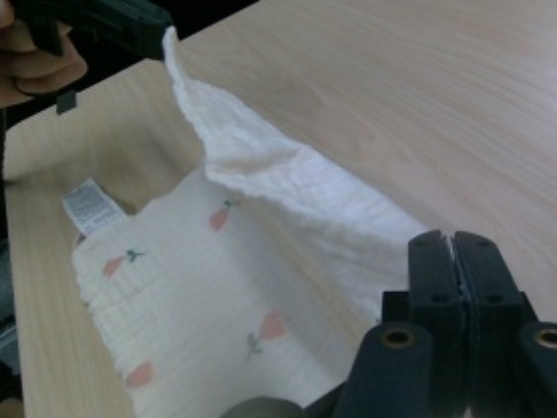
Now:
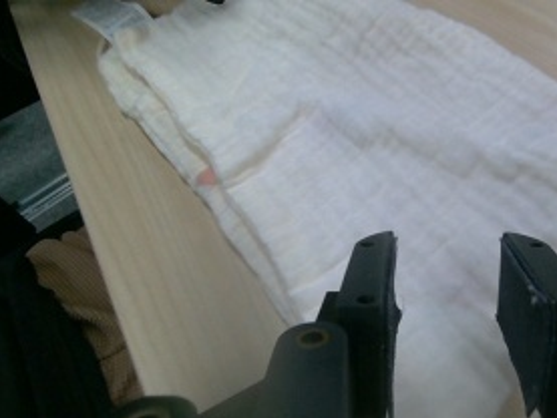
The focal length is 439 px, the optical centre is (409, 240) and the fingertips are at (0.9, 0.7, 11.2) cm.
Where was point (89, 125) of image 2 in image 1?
[51, 318]
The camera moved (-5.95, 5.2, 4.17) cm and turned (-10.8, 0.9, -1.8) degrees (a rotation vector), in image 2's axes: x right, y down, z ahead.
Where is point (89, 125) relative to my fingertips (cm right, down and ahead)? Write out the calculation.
Match in image 1: (51, 318)
Lens distortion: small
Corrected for the turn = (51, 318) rotated by (10.8, -0.9, 1.8) degrees = (43, 224)
Parallax in y = 224 - 125 = 99 px
Pixels from centre = 224 - 240 = -16 px
Depth = (focal length * move down - pixels from centre * move ahead) / parallax = (439 * 5.2 - (-16) * 4.17) / 99 = (2282.8 - (-66.72)) / 99 = 2349.52 / 99 = 23.7 cm
Right of the camera: about -17.5 cm
Down from the camera: about -6.3 cm
Offset = (right, down, depth) - fingertips = (-17.5, -6.3, 23.7) - (0.9, 0.7, 11.2) = (-18.4, -7.0, 12.5) cm
Between the fingers? no
